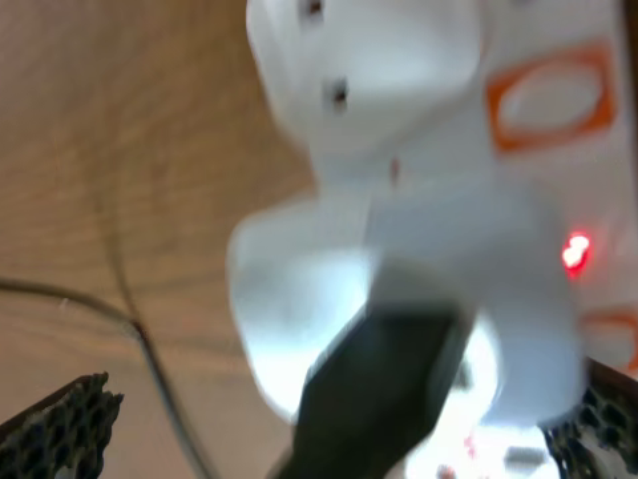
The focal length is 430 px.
1. does the camera sit more than 100 mm from point (212, 341)
(a) Yes
(b) No
(a) Yes
2. Of point (11, 93) and point (632, 60), which sits deeper in the scene?
(a) point (632, 60)
(b) point (11, 93)
(b) point (11, 93)
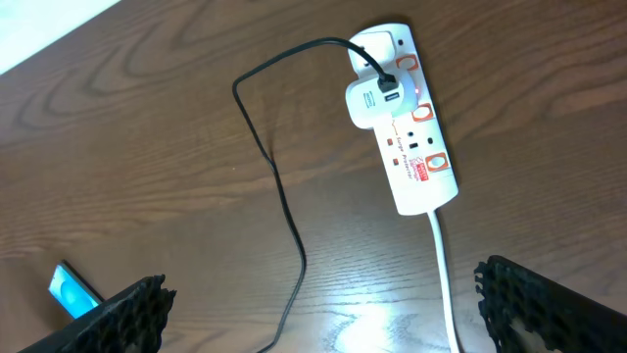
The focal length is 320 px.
3. does the camera sit more than 600 mm from point (557, 188)
(a) No
(b) Yes
(a) No
4. Of point (211, 16) and point (85, 230), which sits deeper in the scene?
(a) point (211, 16)
(b) point (85, 230)
(b) point (85, 230)
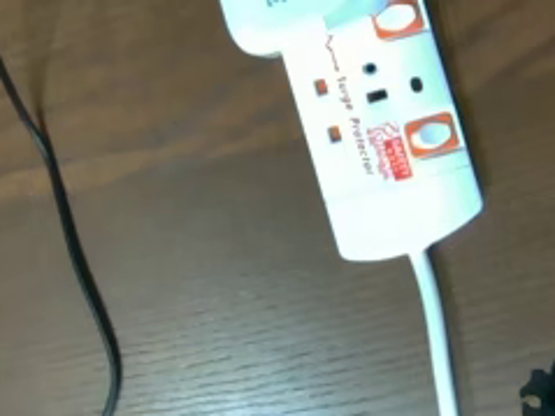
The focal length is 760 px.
5. does the camera sit more than 200 mm from point (247, 396)
(a) No
(b) Yes
(b) Yes
6. Of point (330, 1) and point (405, 312), which sits deeper in the scene?
(a) point (330, 1)
(b) point (405, 312)
(b) point (405, 312)
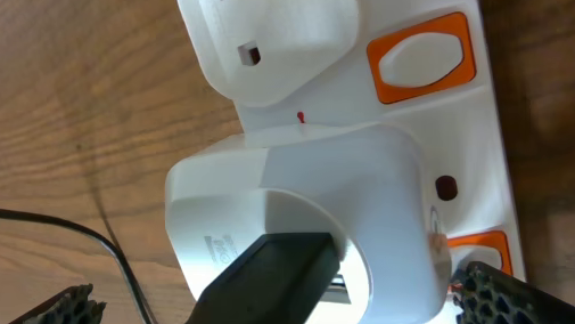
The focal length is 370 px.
7. does the camera sit more than 29 mm from point (407, 241)
(a) No
(b) Yes
(b) Yes
8. Of point (85, 14) and point (236, 170), which sits deeper in the scene?
(a) point (236, 170)
(b) point (85, 14)
(b) point (85, 14)
